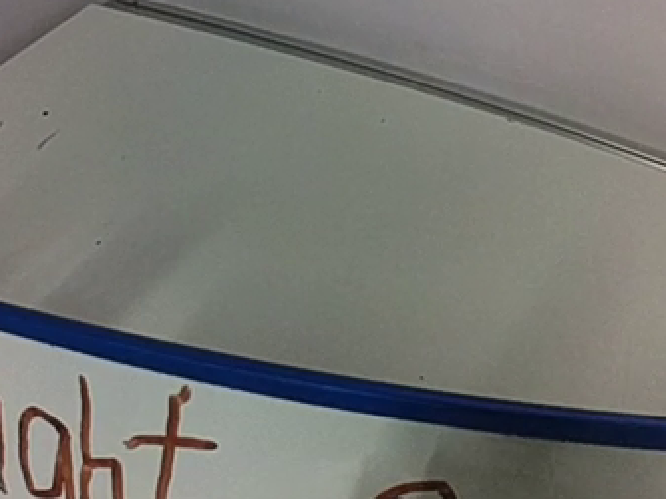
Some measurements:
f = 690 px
Prompt: Along the viewing direction, how far away is the spot at (x=142, y=40)? Reply in plain English.
Response: Close to 62.1 cm.

Prompt: What is the depth value of the spot at (x=56, y=490)? Reply in plain English.
Response: I'd say 15.8 cm.

Prompt: Which is closest to the camera between the spot at (x=350, y=225) and the spot at (x=245, y=448)? Reply in plain English.
Response: The nearer one is the spot at (x=245, y=448).

Prompt: How far does the camera sit from the spot at (x=203, y=94)? Reply in plain English.
Response: Its depth is about 55.1 cm.

Prompt: How far does the camera sit from the spot at (x=549, y=267)? Reply in plain English.
Response: Around 40.4 cm.

Prompt: Is the spot at (x=348, y=164) less than 93 cm out from the lens?
Response: Yes.

